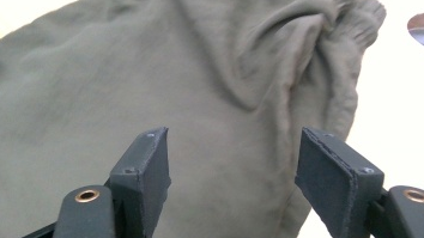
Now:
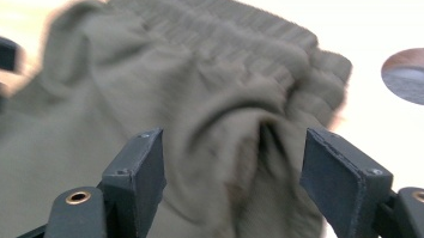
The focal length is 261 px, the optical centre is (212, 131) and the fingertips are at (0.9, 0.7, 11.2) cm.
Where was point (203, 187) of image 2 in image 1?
[259, 80]
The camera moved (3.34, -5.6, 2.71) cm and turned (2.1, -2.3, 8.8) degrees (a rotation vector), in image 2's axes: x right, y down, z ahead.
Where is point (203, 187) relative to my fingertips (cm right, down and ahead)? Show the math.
Match in image 1: (259, 80)
Lens distortion: small
Without the rotation = (259, 80) rotated by (-2.1, 2.3, -8.8) degrees = (262, 82)
Parallax in y = 82 - 187 = -105 px
Pixels from centre = 82 - 131 = -49 px
Depth = (focal length * move down - pixels from centre * move ahead) / parallax = (261 * (-5.6) - (-49) * 2.71) / (-105) = (-1461.6 - (-132.79)) / (-105) = -1328.81 / (-105) = 12.7 cm
Right of the camera = (x - centre x) * depth / focal length = (203 - 212) * 12.7 / 261 = -0.4 cm
Down from the camera = (y - centre y) * depth / focal length = (187 - 131) * 12.7 / 261 = 2.7 cm
From the fingertips = (right, down, depth) - fingertips = (-0.4, 2.7, 12.7) - (0.9, 0.7, 11.2) = (-1.3, 2.0, 1.5) cm
Between the fingers? no
